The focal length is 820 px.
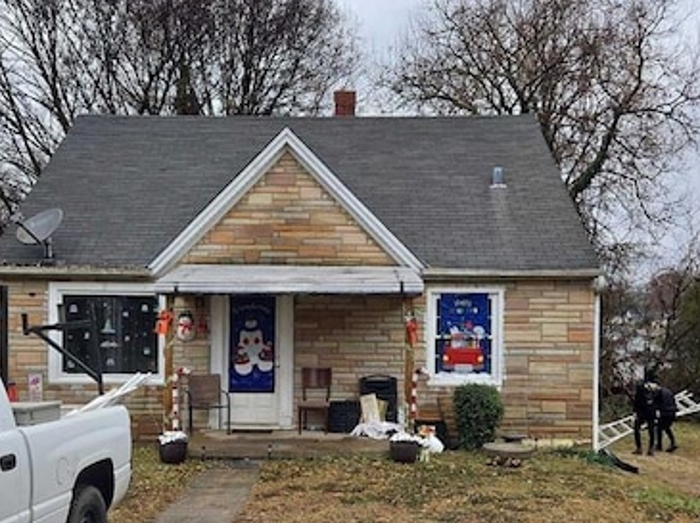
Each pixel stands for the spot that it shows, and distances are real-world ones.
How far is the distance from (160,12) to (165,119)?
476 inches

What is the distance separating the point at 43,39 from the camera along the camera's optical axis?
27.5m

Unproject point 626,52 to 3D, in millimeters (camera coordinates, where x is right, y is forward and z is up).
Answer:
(9364, 29027, 7040)

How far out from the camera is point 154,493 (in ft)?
29.5

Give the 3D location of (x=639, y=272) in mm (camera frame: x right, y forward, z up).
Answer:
(10356, 29874, -448)

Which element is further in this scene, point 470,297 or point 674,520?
point 470,297

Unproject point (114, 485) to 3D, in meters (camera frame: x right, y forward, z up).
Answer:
(-1.73, 5.87, -1.64)

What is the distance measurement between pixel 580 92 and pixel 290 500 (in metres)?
23.7

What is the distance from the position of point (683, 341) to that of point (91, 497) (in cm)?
2724

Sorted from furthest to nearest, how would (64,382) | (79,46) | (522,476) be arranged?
(79,46)
(64,382)
(522,476)

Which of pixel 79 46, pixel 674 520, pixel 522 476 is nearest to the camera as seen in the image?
pixel 674 520

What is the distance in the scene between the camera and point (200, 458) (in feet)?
36.8

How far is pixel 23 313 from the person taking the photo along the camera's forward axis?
12.8 meters

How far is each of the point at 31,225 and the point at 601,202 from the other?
70.8ft

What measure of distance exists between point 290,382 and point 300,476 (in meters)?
3.21

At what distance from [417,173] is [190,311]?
5.55 meters

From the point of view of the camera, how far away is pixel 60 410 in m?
5.54

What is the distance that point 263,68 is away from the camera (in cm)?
3050

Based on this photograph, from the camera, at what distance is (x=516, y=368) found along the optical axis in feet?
43.2

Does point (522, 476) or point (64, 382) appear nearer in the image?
point (522, 476)

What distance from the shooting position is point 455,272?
13126 mm

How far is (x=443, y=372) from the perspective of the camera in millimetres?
13218
